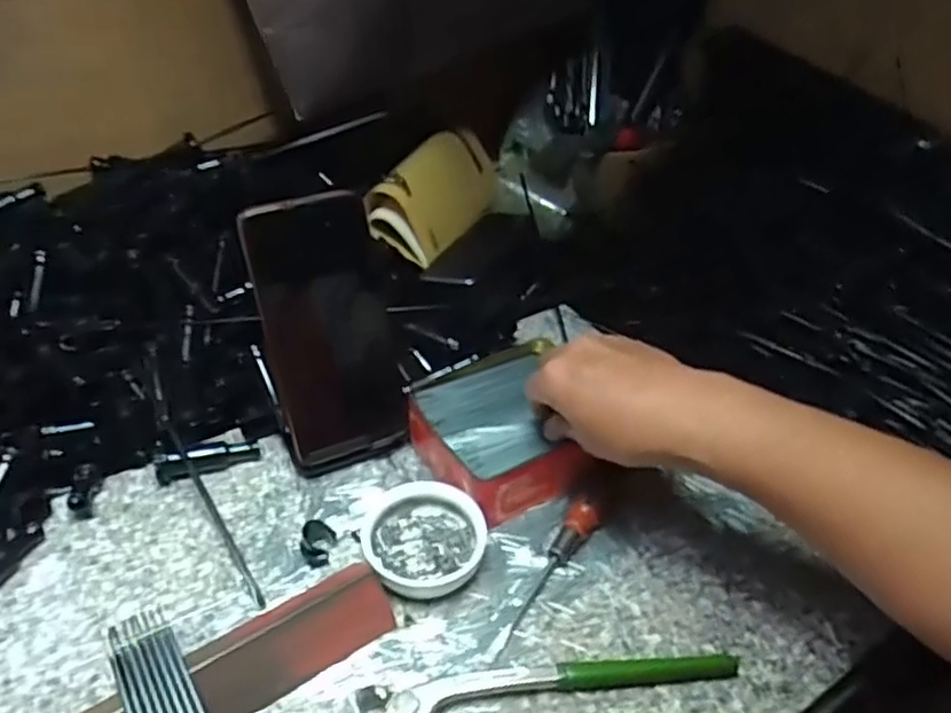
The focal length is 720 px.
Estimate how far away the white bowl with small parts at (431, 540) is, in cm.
43.4
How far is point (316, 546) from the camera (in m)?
0.42
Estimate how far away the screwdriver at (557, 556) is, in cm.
42.4
